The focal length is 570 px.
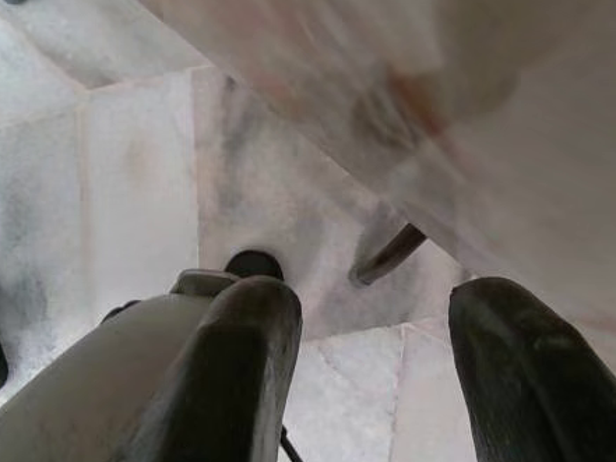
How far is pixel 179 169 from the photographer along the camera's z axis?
0.63 metres

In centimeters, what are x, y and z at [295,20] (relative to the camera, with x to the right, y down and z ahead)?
(-0.4, -6.8, 18.7)

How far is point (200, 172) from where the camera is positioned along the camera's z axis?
0.63m

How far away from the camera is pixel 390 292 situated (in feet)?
2.09

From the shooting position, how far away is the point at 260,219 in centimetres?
63.0

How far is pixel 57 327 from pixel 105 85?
0.884 feet

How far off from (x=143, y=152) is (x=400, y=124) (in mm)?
472

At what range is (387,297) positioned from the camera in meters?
0.64

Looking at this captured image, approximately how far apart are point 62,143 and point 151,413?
2.046 ft

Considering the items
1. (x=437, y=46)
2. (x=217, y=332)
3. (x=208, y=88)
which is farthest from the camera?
(x=208, y=88)

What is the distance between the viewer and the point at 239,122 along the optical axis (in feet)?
2.05

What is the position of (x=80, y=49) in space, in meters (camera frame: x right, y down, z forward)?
(-0.241, -0.192, 0.620)

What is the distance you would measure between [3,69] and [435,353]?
564 mm

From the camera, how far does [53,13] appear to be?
61.9 centimetres

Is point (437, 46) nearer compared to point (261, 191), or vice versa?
point (437, 46)

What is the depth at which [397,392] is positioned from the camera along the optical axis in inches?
25.44

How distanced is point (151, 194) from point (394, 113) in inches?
18.62

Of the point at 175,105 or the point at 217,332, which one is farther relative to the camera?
the point at 175,105

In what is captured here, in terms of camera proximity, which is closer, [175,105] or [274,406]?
[274,406]

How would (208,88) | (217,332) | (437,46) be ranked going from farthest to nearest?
(208,88), (437,46), (217,332)

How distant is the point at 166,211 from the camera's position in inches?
24.73

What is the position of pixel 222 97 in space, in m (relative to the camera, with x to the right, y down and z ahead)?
(-0.092, -0.144, 0.623)

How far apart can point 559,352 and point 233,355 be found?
4.1cm
